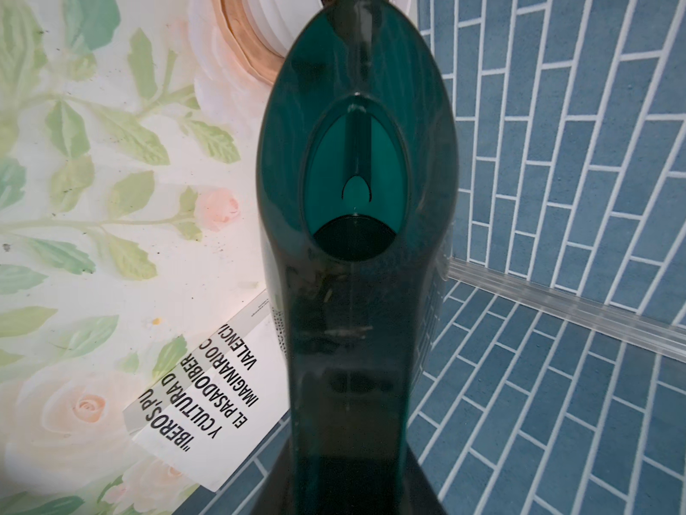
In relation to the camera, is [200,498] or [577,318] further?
[577,318]

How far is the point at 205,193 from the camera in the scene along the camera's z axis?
0.304 meters

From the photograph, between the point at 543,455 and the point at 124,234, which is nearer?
the point at 124,234

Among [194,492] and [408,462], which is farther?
[194,492]

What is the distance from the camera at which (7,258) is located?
214mm

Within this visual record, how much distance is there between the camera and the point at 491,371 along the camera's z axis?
1.652ft

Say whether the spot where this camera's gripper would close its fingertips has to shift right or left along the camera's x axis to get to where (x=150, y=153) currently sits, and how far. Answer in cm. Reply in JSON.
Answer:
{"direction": "left", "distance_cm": 17.9}

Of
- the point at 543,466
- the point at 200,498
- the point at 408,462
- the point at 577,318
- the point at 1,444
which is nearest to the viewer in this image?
the point at 408,462

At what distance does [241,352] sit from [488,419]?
38.3cm

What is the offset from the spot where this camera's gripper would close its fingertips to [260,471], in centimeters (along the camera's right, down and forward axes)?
(-13.4, 26.2, 35.1)

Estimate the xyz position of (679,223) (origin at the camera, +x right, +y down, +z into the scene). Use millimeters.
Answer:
(459, -44, 405)

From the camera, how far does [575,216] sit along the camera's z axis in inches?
18.91

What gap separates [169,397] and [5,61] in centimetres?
28.6

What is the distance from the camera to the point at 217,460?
1.167ft

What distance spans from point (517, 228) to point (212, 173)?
0.529 m

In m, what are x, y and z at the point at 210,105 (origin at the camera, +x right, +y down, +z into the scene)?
(-0.131, -0.140, 0.287)

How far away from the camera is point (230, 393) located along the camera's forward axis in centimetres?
34.4

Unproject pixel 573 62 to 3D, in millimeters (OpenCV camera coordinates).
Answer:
(298, -236, 388)

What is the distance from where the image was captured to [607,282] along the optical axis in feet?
1.650

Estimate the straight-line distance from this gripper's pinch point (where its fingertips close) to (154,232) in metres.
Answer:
0.276

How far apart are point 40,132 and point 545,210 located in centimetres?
64.2

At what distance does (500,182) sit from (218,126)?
469mm

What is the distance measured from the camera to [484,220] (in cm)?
59.0

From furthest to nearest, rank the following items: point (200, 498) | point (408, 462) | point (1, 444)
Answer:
point (200, 498) > point (1, 444) > point (408, 462)

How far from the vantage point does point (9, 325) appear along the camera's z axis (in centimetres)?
22.3

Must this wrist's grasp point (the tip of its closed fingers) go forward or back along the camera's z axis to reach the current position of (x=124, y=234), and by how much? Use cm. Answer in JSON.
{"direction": "forward", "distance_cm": 17.0}

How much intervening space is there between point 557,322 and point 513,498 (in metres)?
0.317
